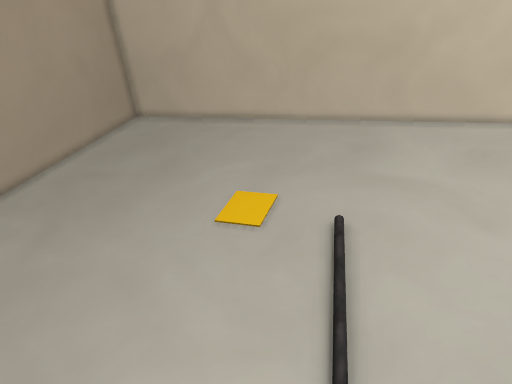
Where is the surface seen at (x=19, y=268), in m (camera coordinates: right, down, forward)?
(-0.540, 0.175, 0.897)

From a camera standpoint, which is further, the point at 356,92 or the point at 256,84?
the point at 256,84

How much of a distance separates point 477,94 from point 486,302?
0.894 meters

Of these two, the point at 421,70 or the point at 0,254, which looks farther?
the point at 421,70

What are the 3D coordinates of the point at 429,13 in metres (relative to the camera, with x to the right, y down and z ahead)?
(0.552, -0.568, 1.250)

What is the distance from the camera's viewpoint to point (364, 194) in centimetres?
102.4

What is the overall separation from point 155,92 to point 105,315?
47.95 inches

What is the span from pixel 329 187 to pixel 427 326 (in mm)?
496

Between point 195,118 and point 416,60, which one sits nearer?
point 416,60

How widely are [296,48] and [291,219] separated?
769 millimetres

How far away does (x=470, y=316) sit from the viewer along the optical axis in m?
0.653

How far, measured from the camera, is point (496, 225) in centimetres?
85.6

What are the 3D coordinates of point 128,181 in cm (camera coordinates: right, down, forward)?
(-40.2, -3.3, 123.7)

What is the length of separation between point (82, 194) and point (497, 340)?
109.5 centimetres

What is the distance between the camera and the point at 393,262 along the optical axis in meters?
0.787

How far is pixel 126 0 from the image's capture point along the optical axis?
157.3 cm

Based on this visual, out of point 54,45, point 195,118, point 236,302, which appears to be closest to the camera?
point 236,302

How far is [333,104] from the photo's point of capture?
4.919ft

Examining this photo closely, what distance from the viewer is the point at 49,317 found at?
2.465 feet

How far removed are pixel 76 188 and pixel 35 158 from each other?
9.71 inches

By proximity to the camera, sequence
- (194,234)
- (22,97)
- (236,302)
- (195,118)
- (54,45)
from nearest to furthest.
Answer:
(236,302) < (194,234) < (22,97) < (54,45) < (195,118)

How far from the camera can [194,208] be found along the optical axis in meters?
1.051

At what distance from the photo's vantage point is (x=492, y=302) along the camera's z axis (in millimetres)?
674
